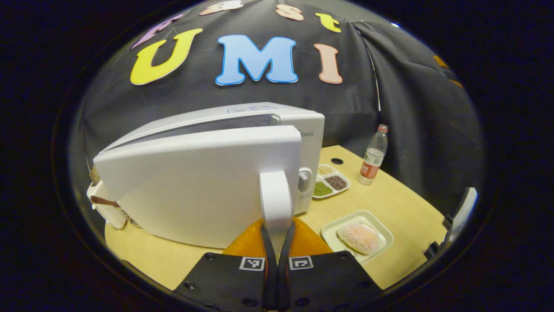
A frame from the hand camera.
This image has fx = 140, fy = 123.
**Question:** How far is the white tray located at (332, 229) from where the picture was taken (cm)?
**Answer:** Close to 28.2 cm.

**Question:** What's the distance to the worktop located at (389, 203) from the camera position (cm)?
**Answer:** Roughly 32.3 cm.

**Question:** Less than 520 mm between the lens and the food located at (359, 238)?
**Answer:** yes

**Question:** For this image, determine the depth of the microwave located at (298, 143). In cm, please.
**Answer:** It's roughly 12.0 cm from the lens.

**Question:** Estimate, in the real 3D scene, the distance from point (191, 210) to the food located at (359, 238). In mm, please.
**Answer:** About 345 mm apart.

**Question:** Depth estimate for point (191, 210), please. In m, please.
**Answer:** Approximately 0.142 m.

